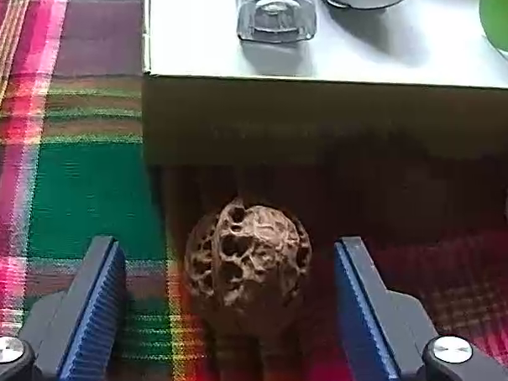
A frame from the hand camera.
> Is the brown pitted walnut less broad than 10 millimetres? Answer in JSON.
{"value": false}
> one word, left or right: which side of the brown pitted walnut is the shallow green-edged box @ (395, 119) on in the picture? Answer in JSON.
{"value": "right"}
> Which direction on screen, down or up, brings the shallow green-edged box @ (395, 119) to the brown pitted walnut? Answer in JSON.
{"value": "down"}
